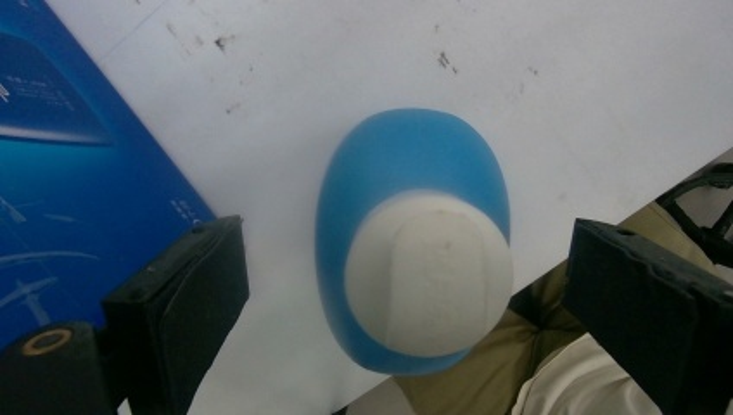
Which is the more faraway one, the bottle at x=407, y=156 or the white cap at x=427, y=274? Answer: Of the bottle at x=407, y=156 and the white cap at x=427, y=274, the camera is farther from the bottle.
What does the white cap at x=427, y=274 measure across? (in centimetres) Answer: The white cap at x=427, y=274 has a width of 3 cm.
